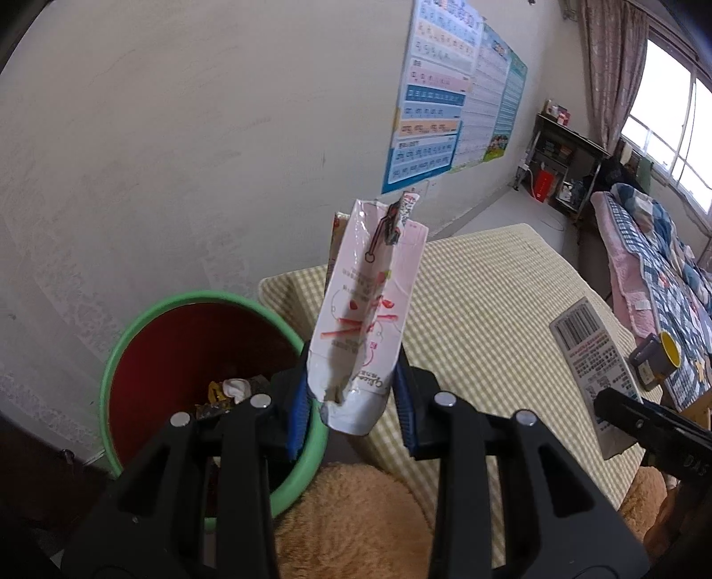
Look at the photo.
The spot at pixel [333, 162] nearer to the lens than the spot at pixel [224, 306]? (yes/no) no
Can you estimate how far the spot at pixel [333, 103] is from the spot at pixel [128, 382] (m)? 0.508 m
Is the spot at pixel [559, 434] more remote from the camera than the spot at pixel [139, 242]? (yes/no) no
